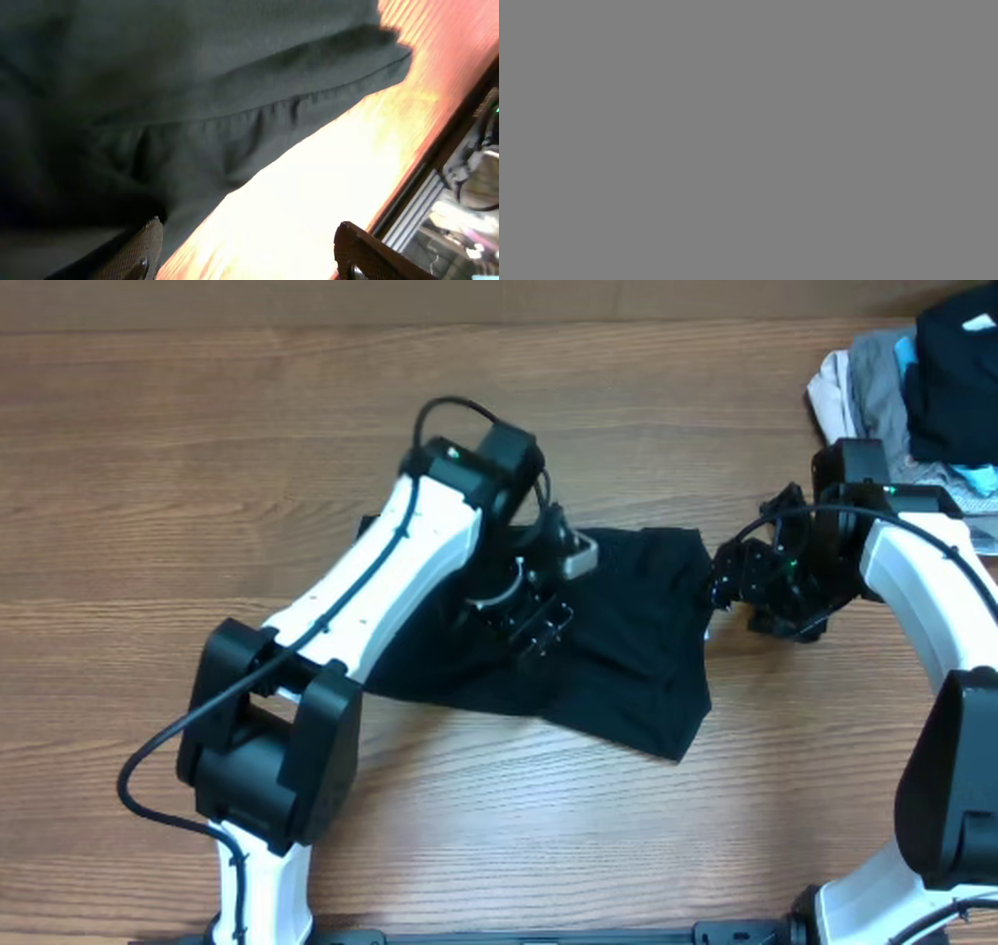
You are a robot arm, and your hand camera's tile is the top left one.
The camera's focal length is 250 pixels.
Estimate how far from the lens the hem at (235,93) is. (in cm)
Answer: 15.8 centimeters from the camera.
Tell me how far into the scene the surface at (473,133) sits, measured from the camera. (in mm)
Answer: Estimated at 304 millimeters.
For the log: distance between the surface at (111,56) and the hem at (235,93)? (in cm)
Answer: Somewhere around 6.9 centimeters.
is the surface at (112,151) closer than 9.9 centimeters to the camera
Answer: No.
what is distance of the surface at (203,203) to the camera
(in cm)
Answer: Somewhere near 17.3 centimeters.
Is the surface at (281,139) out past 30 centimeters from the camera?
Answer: No.
